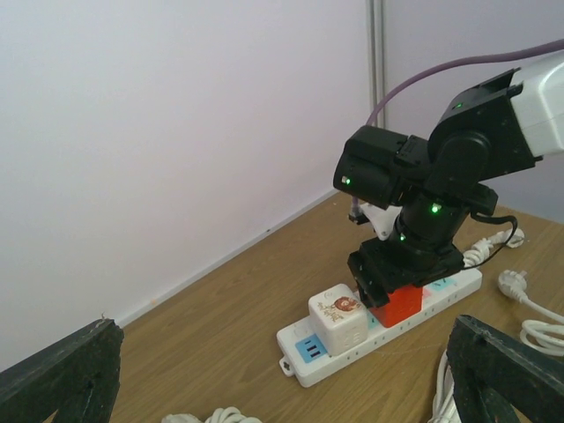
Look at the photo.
[request] Is the white cube at 337,313 positioned on the right of my jaws? (Y/N)
[reply] Y
[request] Say right or left: where is the long white power strip relative to the gripper jaws in the photo?
[reply] right
[request] Gripper should avoid the long white power strip. Up or down in the image?
[reply] up
[request] Will the fingertips go beyond the white cube at 337,313 if the gripper is pushed forward 0.3 m? (Y/N)
[reply] Y
[request] Would the fingertips undershoot the long white power strip if the gripper advanced 0.5 m? (Y/N)
[reply] N
